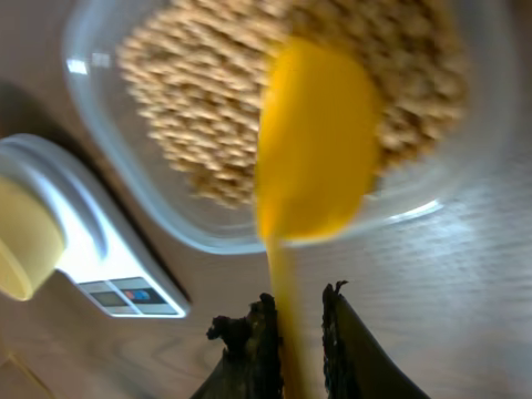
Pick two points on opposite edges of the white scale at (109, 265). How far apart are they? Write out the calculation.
Physical size: about 21.8 cm
Opposite edges: (9, 137), (151, 317)
Size in the image = sqrt((151 - 9)^2 + (317 - 137)^2) = 229 px
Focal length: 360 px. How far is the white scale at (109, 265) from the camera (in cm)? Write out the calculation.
Depth = focal length * physical size / size in the image = 360 * 21.8 / 229 = 34.3 cm
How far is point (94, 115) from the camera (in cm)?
16.2
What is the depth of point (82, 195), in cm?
29.9
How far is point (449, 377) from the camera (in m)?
0.255
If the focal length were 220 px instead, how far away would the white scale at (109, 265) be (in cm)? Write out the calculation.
Depth = focal length * physical size / size in the image = 220 * 21.8 / 229 = 20.9 cm
